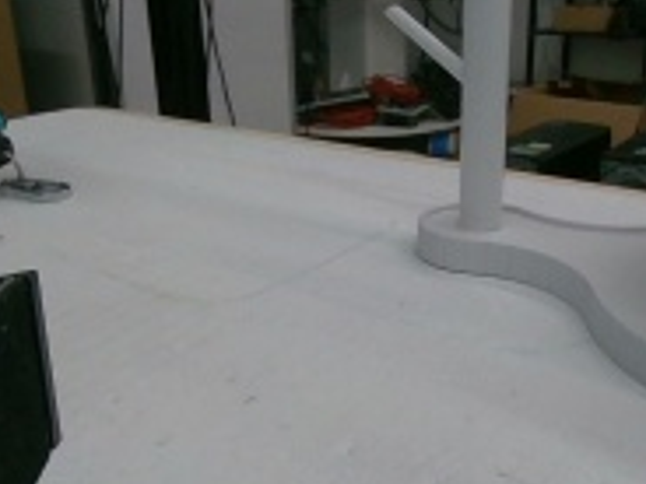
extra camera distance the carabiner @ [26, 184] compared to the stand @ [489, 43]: 160 millimetres
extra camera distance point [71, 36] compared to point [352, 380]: 2136 millimetres
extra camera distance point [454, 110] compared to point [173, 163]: 2598 millimetres
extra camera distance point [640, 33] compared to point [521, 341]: 2500 millimetres
